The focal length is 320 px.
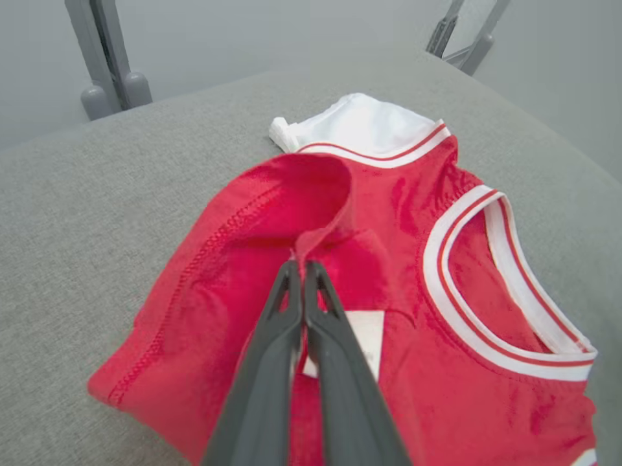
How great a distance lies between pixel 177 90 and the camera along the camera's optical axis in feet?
2.01

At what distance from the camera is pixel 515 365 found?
20.2 centimetres

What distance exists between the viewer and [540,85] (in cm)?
90.7

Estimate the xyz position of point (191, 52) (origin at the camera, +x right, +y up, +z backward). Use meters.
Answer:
(-0.218, 0.329, -0.582)

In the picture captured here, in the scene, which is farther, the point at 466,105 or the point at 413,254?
the point at 466,105

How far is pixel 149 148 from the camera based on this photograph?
268 millimetres

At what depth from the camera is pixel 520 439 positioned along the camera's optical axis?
7.11 inches

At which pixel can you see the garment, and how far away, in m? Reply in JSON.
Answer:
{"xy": [259, 214], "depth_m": 0.149}

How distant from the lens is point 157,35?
0.52m

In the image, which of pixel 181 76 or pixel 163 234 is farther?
pixel 181 76

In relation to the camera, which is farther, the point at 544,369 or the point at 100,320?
the point at 544,369

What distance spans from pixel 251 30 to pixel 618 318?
0.71m

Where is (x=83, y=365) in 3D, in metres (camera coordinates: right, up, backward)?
(-0.120, -0.070, -0.161)

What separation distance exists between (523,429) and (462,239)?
13.7 cm

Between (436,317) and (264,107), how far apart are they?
0.26 metres

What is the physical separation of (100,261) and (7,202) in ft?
0.30

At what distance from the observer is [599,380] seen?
9.04 inches

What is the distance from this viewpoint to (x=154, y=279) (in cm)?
19.6
